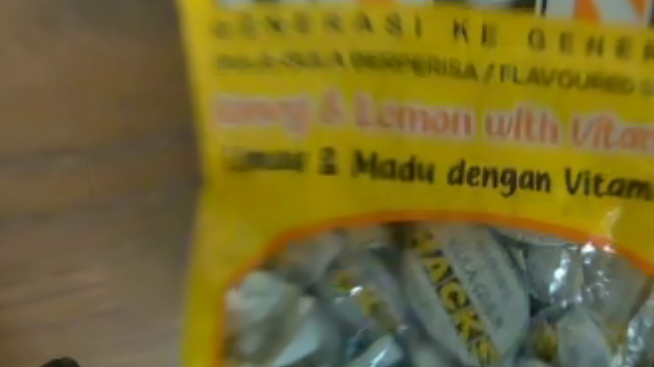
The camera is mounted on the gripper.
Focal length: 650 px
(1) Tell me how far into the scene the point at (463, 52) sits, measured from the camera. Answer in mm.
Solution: 102 millimeters
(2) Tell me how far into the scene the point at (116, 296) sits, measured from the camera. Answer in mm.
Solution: 135 millimeters
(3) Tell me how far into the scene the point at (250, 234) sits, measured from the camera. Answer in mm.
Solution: 107 millimeters
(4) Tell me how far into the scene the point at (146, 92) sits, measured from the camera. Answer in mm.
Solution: 135 millimeters
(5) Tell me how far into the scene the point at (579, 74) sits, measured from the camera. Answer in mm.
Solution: 100 millimeters
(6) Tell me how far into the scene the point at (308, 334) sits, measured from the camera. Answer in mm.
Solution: 104 millimeters
